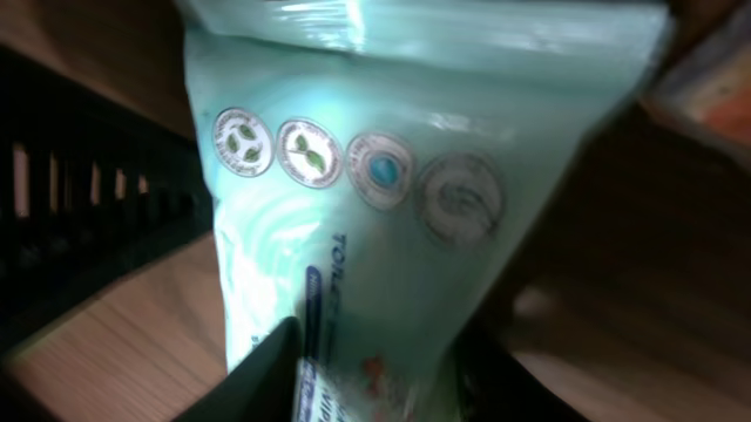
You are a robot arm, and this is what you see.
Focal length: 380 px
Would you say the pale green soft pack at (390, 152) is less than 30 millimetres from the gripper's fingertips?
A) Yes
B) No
B
